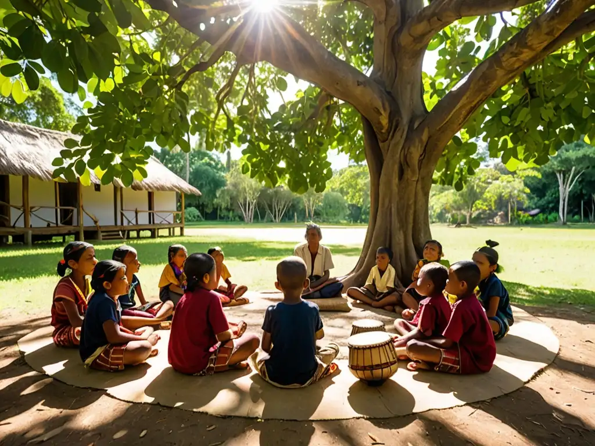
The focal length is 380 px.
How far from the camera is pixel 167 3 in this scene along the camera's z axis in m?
4.70

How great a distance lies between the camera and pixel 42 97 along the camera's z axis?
2159cm

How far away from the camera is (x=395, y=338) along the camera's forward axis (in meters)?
3.79

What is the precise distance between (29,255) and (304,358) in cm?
1284

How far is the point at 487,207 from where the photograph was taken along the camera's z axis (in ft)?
139

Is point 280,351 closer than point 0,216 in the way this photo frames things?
Yes

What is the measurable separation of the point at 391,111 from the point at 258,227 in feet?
96.8

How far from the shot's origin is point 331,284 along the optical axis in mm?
5828

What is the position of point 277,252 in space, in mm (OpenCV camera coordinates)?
(-746, 1114, 14039)

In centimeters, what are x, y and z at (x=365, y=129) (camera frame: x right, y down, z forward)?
(127, -174, 701)

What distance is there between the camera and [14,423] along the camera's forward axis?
256cm

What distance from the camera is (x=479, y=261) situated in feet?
13.0

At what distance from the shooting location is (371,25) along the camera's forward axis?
8438 mm

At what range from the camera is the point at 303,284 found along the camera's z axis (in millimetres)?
3010

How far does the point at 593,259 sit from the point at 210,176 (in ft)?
136

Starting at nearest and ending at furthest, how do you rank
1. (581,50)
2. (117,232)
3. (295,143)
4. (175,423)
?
1. (175,423)
2. (581,50)
3. (295,143)
4. (117,232)

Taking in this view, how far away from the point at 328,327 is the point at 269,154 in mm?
4471

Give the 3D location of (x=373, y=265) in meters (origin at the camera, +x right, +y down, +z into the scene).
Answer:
(1.32, 0.73, 6.55)

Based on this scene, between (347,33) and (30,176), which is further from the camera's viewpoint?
(30,176)

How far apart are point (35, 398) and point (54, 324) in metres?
1.16

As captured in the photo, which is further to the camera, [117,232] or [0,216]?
[117,232]

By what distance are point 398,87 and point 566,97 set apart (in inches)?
101

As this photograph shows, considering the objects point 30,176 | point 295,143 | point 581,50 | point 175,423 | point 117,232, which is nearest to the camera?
point 175,423
